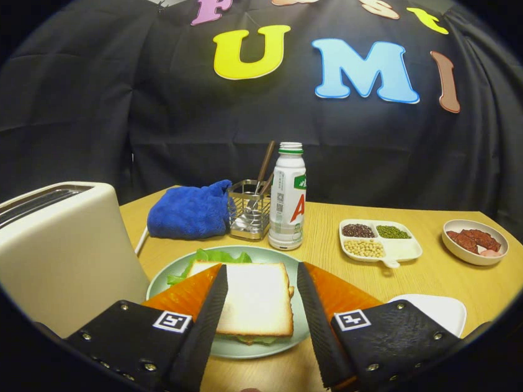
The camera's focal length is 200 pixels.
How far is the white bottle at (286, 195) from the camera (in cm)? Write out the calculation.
True size ~ 5.1 cm
Opposite edges: (271, 194), (305, 197)
Apparent size = sqrt((305 - 271)**2 + (197 - 194)**2) = 34 px
Depth = focal length * true size / apparent size = 200 * 5.1 / 34 = 30.0 cm
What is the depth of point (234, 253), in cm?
27.1
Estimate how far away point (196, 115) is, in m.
0.648
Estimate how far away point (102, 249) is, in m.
0.121
